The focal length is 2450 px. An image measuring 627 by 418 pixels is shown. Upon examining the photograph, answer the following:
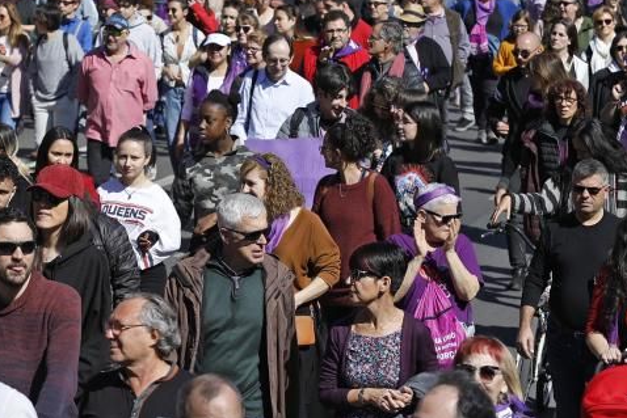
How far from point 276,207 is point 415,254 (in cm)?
69

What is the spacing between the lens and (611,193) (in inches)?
472

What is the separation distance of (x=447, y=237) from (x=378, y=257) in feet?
3.72

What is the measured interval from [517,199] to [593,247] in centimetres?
240

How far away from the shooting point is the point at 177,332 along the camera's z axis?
719cm

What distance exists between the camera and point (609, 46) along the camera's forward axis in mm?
17591

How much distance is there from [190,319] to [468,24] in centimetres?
1578

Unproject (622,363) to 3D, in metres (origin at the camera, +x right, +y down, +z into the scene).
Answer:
(1.14, 0.57, 9.07)

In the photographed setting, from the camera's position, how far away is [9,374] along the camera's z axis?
816 centimetres

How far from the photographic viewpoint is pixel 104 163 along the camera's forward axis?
15873 millimetres

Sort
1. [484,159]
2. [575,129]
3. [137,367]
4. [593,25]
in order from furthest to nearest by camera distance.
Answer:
1. [484,159]
2. [593,25]
3. [575,129]
4. [137,367]

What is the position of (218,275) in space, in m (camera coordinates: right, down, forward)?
(-0.33, 0.23, 8.51)

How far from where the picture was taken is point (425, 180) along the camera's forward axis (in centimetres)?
1170

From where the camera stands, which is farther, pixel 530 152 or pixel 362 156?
pixel 530 152

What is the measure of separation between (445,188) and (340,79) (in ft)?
10.5

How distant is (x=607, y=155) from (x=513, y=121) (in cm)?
322

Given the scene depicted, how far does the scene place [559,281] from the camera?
973 cm

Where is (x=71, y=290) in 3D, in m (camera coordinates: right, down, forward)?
(-0.82, 0.28, 8.30)

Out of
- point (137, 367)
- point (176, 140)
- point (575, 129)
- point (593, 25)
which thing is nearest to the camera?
point (137, 367)

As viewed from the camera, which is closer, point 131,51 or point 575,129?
point 575,129

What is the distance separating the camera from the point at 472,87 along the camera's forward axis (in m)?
22.6

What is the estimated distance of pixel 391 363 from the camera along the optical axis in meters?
8.25

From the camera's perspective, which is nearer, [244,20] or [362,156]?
[362,156]
